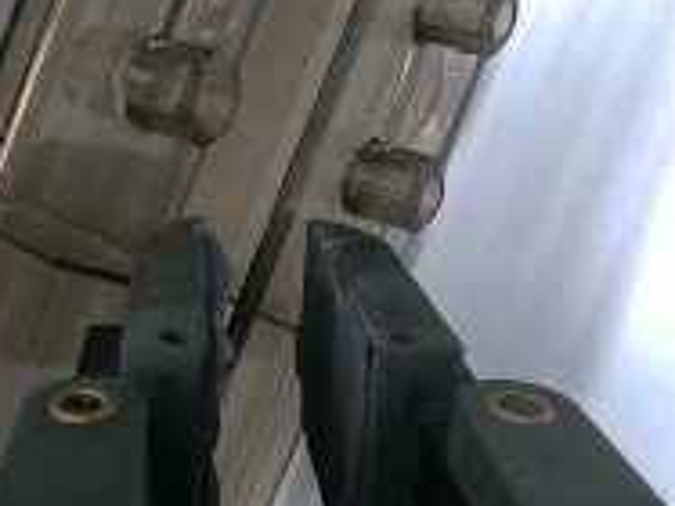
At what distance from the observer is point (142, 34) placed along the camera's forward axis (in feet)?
0.283

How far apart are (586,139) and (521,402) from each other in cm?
5.7

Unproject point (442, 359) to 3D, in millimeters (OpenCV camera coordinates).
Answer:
(10, 10, 77)

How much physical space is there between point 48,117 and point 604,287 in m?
0.077

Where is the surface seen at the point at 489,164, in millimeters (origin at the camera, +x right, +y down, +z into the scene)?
(22, -13, 123)

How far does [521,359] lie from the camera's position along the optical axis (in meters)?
0.117

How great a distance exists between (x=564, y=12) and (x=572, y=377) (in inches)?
2.10

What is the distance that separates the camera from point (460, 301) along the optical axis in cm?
12.3

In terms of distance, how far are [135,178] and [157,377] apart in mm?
29

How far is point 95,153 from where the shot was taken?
3.41 inches

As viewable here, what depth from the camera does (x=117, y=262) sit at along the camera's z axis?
0.280ft

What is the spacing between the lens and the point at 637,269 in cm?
11.3

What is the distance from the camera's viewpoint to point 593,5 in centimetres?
12.2

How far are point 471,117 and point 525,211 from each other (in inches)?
0.63

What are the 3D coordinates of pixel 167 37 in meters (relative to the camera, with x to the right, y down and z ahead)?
(-0.019, -0.024, 0.086)

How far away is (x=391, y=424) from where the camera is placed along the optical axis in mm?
78

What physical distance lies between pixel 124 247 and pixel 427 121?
0.158ft

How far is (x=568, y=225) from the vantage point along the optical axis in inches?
4.65
